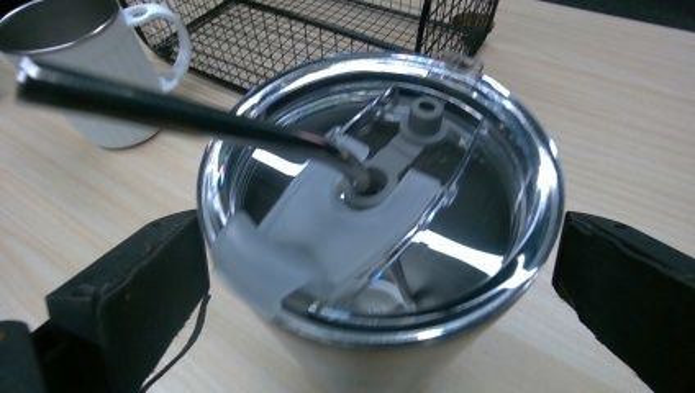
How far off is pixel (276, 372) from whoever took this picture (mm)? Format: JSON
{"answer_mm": 211}
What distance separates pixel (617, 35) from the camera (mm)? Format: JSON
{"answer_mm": 391}
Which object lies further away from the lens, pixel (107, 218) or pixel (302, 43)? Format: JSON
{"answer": "pixel (302, 43)"}
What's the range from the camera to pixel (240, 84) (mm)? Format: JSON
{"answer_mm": 365}
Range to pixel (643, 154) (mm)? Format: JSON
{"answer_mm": 293}
